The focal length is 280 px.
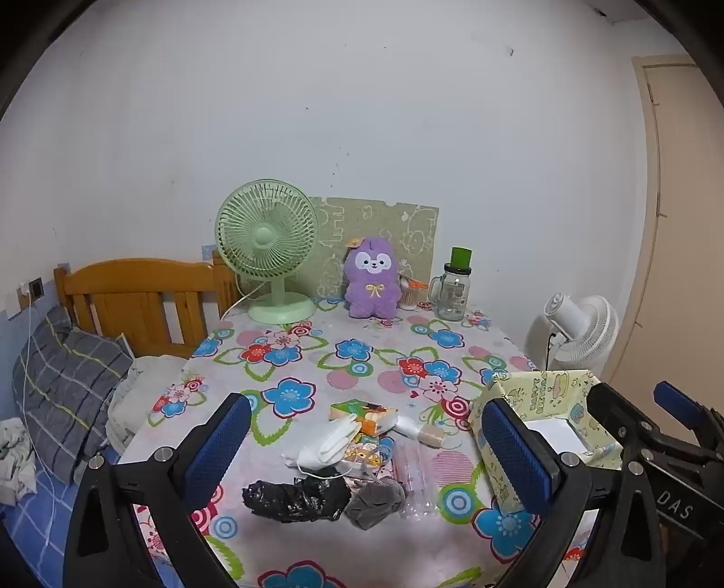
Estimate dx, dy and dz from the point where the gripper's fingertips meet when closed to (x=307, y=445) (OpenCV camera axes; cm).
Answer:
(-5.7, 9.5, 12.5)

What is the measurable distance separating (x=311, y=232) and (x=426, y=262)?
0.384 m

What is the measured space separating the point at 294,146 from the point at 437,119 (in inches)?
15.86

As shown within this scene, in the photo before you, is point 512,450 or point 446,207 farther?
point 446,207

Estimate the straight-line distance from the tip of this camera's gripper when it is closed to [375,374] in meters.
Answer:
0.352

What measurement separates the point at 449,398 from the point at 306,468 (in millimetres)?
264

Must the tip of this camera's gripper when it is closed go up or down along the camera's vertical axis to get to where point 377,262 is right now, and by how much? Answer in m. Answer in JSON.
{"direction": "up", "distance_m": 0.170}

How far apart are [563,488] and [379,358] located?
1.573ft

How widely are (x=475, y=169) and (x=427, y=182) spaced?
0.157 m

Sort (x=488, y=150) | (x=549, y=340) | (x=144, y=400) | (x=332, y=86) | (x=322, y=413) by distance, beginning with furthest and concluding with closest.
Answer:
(x=549, y=340) → (x=488, y=150) → (x=332, y=86) → (x=144, y=400) → (x=322, y=413)

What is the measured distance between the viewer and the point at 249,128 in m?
0.590

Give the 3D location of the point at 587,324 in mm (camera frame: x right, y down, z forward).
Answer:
(726, 26, 699)

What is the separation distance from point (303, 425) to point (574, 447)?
40.4cm

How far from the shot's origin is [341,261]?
2.547 ft

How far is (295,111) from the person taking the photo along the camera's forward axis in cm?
58.7

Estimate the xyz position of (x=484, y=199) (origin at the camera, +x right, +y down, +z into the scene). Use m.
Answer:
(0.357, -0.349, 0.726)

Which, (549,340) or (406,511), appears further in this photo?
(549,340)

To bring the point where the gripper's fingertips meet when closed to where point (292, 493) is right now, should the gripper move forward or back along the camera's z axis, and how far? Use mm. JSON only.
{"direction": "forward", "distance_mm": 100}

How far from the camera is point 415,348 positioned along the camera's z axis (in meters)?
0.570

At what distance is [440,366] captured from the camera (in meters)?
0.509

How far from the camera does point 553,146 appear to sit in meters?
0.646

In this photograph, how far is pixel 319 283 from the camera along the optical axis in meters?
0.796

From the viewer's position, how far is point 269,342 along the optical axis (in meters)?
0.548

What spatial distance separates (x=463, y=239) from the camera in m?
0.775

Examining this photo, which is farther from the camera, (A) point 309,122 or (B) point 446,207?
(B) point 446,207

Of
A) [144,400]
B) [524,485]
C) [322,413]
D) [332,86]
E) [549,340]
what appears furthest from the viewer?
[549,340]

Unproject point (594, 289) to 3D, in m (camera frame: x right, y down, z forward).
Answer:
(0.967, -0.111, 0.875)
